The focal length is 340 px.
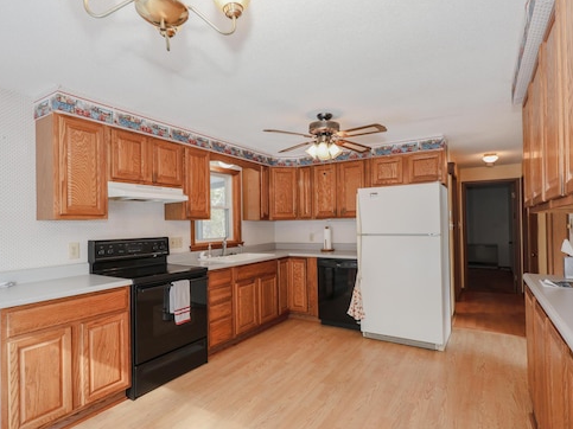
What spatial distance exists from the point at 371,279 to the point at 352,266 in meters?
0.30

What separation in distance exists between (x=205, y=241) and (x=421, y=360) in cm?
253

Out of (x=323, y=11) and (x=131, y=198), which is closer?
(x=323, y=11)

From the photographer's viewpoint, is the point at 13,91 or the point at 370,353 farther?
the point at 370,353

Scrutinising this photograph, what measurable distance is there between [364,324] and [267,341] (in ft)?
3.43

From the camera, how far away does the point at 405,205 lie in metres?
3.37

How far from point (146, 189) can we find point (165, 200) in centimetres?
25

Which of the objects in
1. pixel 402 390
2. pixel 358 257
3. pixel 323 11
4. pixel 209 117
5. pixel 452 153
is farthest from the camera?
pixel 452 153

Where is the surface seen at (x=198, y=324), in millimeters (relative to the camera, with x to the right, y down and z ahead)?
(-772, 966, 2968)

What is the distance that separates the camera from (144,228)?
3.19 m

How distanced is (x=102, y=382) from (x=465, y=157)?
494 cm

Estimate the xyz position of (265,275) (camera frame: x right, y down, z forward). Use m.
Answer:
(-0.25, 0.71, 3.89)

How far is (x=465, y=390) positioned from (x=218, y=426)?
1777mm

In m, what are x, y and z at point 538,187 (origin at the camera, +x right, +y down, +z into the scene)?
(1.38, -0.15, 1.87)

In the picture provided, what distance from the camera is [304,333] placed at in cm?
377

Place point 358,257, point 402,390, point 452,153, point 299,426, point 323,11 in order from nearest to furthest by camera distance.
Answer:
point 323,11
point 299,426
point 402,390
point 358,257
point 452,153

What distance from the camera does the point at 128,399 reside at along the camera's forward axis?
7.98 ft

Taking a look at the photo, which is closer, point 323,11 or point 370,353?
point 323,11

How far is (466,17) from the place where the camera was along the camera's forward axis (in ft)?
5.21

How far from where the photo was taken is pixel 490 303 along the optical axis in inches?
194

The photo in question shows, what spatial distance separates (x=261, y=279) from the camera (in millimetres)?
3833

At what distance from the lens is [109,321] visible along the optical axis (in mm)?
2309

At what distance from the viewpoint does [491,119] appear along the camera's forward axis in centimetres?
315
